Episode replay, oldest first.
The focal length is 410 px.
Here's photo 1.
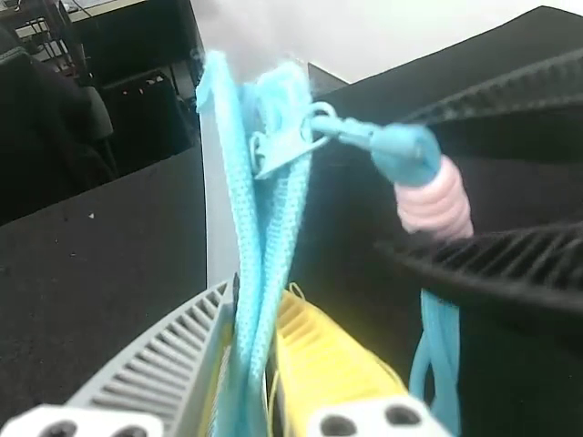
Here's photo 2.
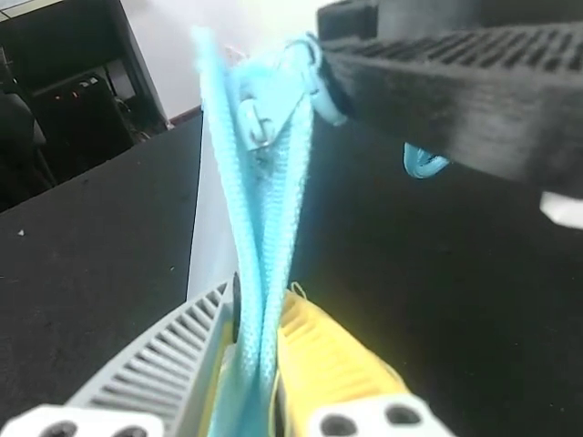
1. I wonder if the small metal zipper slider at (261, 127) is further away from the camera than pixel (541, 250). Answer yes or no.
no
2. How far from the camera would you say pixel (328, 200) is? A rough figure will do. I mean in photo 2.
about 341 mm
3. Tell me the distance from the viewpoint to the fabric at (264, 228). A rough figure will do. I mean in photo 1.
about 108 mm
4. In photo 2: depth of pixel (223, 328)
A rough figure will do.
about 111 mm
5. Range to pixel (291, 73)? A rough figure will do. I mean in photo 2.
about 116 mm
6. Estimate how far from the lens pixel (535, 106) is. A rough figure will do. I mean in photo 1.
about 106 mm
